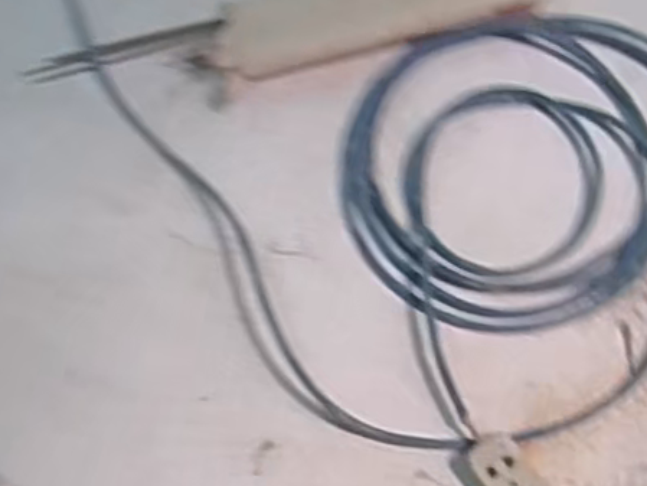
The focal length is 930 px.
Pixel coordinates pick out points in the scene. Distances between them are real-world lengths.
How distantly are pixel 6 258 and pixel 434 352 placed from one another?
0.40 metres

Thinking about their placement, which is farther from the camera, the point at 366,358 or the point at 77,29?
the point at 77,29

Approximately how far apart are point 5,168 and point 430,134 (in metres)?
0.41

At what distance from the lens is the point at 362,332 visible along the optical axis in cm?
82.5

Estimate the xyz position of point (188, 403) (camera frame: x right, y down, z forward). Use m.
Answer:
(-0.119, 0.137, 0.825)

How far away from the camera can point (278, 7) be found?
0.89 m

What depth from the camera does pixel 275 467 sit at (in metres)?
0.81

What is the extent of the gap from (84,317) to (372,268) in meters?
0.26

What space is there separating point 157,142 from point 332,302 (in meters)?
0.23

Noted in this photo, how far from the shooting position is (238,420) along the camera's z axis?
32.24 inches

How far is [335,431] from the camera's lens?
810 millimetres

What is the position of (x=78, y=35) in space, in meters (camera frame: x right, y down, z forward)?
(-0.252, -0.213, 0.928)

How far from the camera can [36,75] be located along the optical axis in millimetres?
905

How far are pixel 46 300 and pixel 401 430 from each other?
334 mm

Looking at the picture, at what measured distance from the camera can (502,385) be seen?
813 mm

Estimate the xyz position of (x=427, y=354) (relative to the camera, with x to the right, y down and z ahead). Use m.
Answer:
(0.088, 0.093, 0.821)

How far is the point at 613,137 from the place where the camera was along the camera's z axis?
0.88 meters

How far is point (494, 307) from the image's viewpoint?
836 mm

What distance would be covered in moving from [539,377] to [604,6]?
15.35 inches
